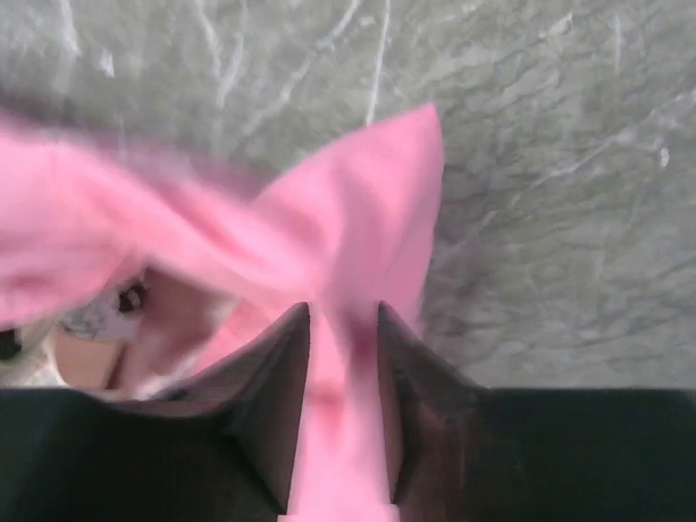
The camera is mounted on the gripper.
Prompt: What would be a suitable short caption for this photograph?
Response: Gripper holding fabric

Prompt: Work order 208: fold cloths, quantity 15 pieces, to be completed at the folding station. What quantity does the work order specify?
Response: The work order specifies a quantity of 15 pieces.

Prompt: Judge whether point (59,296) lies more than 20 inches away from the camera. Reply YES or NO.
Response: NO.

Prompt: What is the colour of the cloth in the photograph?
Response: Pink

Prompt: Is the point at (87,336) nearer the camera than point (281,514), or is it the reverse?
Response: Point (281,514).

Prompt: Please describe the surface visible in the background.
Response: The background is a grey, marble-patterned surface with pale veins.

Prompt: Estimate the true distance between point (161,421) and the point at (87,336). Round it.
Response: ~10 inches.

Prompt: From where this photo was taken, how far away is point (560,331)? Round it.
Response: ~9 inches.

